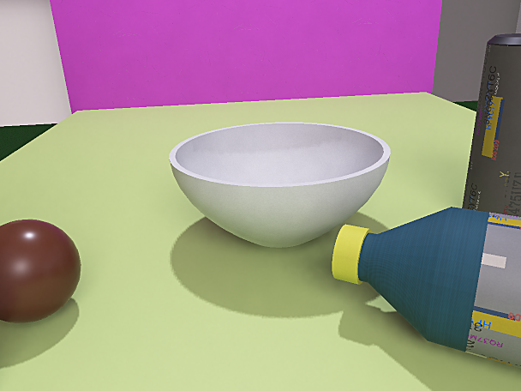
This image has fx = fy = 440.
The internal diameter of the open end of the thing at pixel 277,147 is 14.5cm.
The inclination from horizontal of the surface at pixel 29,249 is 44°.
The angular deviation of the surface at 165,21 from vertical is 0°.
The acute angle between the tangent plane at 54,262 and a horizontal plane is 66°.
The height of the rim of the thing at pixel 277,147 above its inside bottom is 6.4cm.
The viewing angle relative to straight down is 67°.
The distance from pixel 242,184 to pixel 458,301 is 12.3cm.
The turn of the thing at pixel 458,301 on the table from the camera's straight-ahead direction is 61°.
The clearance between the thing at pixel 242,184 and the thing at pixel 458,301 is 1.8cm.
